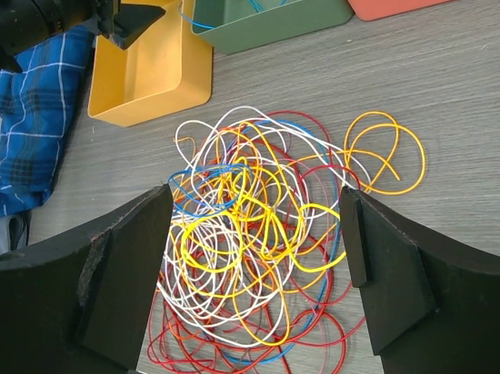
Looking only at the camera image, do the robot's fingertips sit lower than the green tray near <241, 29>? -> yes
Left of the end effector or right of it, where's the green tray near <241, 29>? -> left
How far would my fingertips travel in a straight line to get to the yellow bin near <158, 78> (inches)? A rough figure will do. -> 17
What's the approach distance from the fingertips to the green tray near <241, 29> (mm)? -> 281
